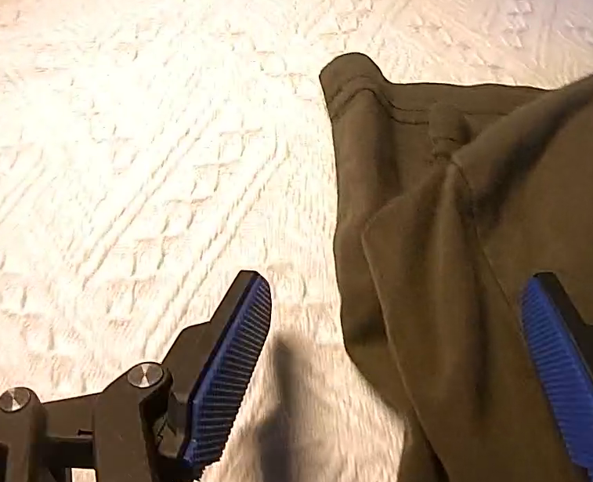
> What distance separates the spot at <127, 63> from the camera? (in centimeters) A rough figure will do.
19 cm
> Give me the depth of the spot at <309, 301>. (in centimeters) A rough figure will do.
15 cm
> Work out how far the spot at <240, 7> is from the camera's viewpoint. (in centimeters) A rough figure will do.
21 cm
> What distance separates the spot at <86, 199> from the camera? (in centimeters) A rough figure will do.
16 cm
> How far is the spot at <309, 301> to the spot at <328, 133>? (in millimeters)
64 mm
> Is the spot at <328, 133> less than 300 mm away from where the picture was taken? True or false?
true
